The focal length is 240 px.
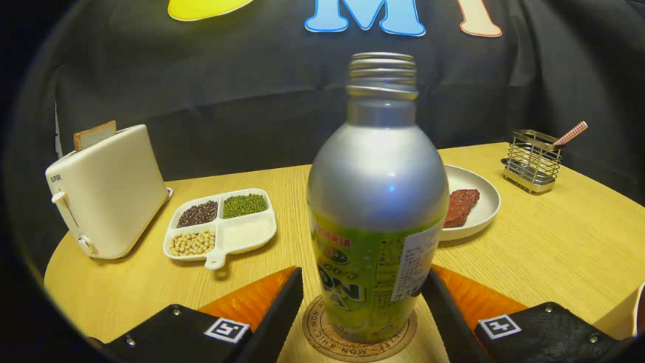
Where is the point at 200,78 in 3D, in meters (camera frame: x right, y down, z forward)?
(-0.293, -0.262, 0.463)

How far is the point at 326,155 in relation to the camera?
3.37 inches

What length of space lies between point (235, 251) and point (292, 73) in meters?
0.456

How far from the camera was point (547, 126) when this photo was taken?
2.015 feet

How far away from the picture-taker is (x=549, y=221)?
0.739 feet

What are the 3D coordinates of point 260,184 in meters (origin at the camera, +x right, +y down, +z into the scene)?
(-0.115, 0.006, 0.438)

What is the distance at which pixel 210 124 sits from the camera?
507 millimetres

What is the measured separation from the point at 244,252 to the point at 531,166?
51.6 cm

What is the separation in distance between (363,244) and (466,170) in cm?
34.6

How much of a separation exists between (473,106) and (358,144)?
2.616 feet

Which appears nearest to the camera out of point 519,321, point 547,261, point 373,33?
point 519,321

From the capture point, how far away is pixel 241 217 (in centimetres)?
30.4

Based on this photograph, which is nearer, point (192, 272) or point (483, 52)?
point (192, 272)

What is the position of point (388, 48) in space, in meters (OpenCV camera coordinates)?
(0.163, -0.414, 0.546)

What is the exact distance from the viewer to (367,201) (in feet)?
0.240

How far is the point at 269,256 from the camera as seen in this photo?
0.255 m

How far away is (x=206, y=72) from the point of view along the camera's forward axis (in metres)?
0.461

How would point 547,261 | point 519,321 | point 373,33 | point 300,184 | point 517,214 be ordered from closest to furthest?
point 519,321 → point 547,261 → point 517,214 → point 300,184 → point 373,33

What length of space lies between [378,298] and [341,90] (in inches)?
21.50

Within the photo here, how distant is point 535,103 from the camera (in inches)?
24.68

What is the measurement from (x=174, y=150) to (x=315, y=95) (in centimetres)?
37.5

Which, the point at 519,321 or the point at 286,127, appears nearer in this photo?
the point at 519,321

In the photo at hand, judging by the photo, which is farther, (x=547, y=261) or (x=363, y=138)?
(x=547, y=261)
